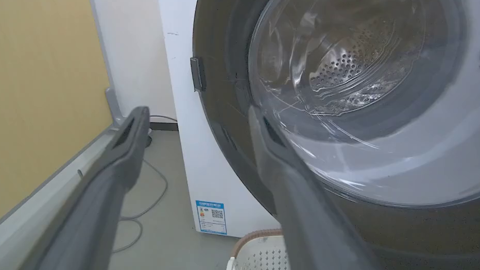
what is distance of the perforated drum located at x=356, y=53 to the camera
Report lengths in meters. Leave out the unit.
0.421
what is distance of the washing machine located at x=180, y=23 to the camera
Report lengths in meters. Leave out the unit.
0.431
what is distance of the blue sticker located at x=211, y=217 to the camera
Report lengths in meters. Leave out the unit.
0.617
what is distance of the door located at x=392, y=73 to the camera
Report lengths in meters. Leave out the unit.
0.415
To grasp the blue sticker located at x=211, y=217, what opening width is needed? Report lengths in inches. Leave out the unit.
2.8
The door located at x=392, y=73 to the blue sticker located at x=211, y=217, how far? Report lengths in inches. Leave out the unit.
19.4
